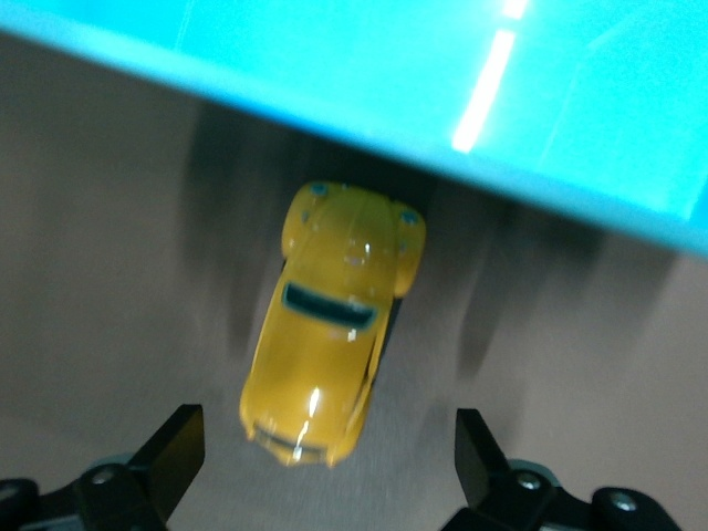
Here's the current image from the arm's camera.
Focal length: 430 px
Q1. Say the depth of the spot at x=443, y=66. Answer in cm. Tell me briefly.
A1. It's 15.7 cm away.

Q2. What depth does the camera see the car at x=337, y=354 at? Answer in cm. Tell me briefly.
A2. 13.9 cm, roughly.

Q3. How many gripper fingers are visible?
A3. Two gripper fingers are visible.

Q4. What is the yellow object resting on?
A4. The yellow object is resting on a grey surface.

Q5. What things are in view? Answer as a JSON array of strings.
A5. ["yellow toy car", "shiny turquoise object", "black gripper fingers", "grey surface"]

